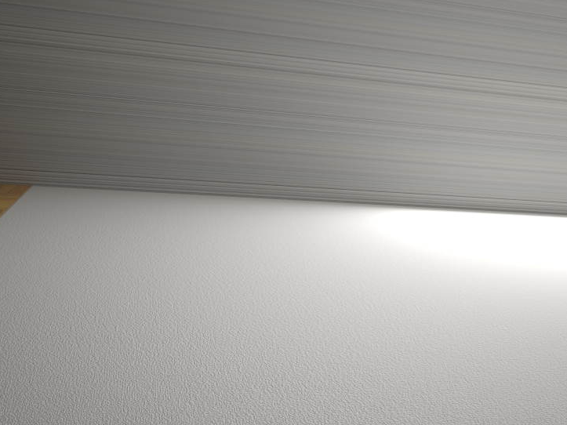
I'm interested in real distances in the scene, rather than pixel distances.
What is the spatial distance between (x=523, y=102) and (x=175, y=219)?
2.78 metres

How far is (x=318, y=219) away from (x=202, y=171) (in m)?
0.94

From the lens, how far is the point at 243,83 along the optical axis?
14.9 ft

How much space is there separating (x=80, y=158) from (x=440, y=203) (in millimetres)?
2484

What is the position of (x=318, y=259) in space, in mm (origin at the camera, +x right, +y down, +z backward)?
(154, 208, -3081)

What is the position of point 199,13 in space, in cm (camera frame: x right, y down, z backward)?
(-54, -127, -440)

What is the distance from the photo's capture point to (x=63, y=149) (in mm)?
4397

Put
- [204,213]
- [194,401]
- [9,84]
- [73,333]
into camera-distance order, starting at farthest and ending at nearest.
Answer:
[9,84] > [204,213] > [73,333] > [194,401]

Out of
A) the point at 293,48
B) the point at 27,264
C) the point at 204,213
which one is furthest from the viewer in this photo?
the point at 293,48

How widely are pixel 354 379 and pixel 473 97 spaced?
351 cm

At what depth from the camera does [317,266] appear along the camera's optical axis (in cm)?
297

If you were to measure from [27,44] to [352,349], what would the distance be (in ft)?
10.4

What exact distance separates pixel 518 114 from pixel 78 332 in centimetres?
390

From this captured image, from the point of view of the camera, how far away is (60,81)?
14.2 feet

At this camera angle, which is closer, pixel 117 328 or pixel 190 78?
pixel 117 328

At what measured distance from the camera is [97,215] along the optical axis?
366 cm

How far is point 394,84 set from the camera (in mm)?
4742

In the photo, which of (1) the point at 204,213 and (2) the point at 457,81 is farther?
(2) the point at 457,81

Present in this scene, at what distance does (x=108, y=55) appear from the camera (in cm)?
434

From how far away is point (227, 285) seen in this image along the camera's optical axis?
8.42 feet

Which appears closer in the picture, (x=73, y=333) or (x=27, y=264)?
(x=73, y=333)

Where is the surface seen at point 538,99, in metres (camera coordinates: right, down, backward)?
(1.88, -0.83, -4.98)

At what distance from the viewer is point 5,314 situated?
82.4 inches
